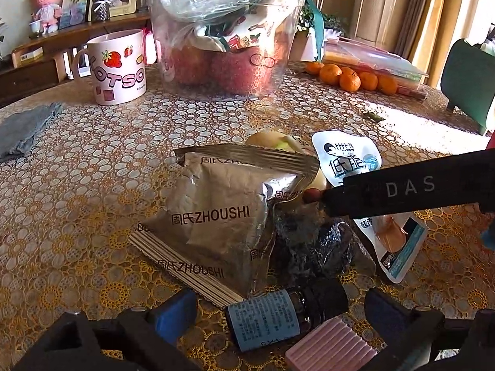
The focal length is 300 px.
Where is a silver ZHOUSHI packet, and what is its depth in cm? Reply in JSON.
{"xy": [221, 218], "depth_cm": 16.4}
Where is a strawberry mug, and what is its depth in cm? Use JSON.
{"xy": [118, 69], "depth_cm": 30.4}
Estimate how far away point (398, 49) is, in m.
1.371
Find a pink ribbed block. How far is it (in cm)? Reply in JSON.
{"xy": [330, 353], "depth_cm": 14.1}
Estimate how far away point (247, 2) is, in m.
0.297
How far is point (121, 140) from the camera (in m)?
0.273
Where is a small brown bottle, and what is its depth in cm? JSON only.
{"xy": [284, 319], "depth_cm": 13.5}
